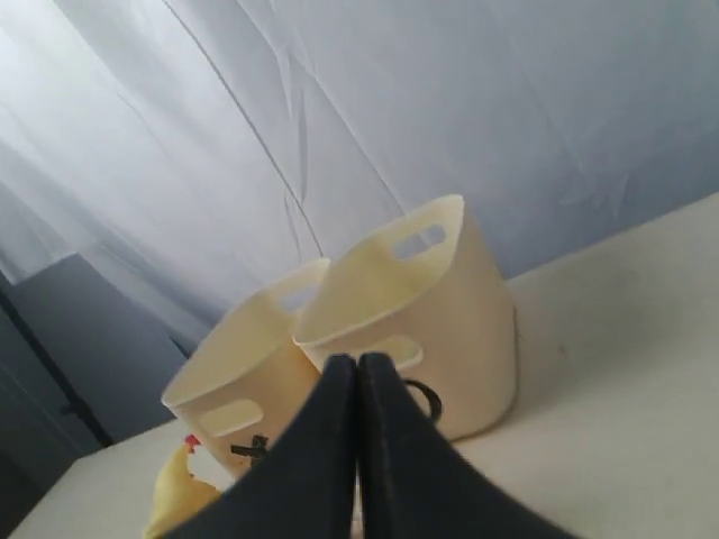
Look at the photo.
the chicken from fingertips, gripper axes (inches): left: 6.0, down: 12.2 and forward: 11.1
